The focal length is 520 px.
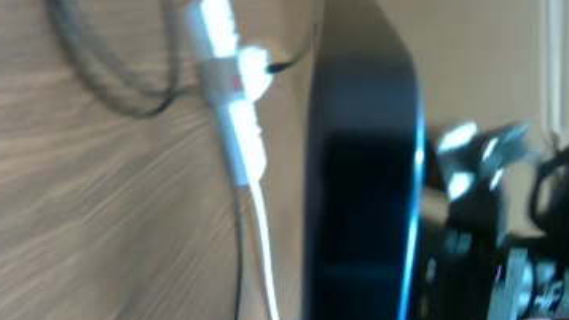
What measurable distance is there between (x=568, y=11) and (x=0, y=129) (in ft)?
2.730

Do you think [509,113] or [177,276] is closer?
[177,276]

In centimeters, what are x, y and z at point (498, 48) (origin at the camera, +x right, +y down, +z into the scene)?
(35.4, -18.4, 85.6)

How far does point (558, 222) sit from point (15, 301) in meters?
0.323

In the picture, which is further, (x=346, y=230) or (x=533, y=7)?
(x=533, y=7)

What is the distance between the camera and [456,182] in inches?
11.59

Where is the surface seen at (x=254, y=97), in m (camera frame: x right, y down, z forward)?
(-0.030, -0.063, 0.545)

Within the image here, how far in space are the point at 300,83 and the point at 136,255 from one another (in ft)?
2.073

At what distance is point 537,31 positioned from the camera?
83.5 centimetres

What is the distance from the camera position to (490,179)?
0.960 ft

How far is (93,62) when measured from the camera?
0.373 meters

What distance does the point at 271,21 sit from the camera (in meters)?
0.842

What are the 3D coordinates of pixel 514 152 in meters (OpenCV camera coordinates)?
(0.136, -0.005, 0.300)

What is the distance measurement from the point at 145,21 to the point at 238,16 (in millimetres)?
246

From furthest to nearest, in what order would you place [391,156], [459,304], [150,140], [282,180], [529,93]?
[529,93], [282,180], [150,140], [459,304], [391,156]

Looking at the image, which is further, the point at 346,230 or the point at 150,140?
the point at 150,140

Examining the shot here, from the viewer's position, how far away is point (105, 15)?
0.394 metres

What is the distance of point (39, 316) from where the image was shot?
291 mm

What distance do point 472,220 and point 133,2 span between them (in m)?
0.313

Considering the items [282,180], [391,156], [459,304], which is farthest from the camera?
[282,180]

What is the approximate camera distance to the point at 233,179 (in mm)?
601

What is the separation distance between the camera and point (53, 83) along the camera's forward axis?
13.03 inches

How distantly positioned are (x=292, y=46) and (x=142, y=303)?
644mm
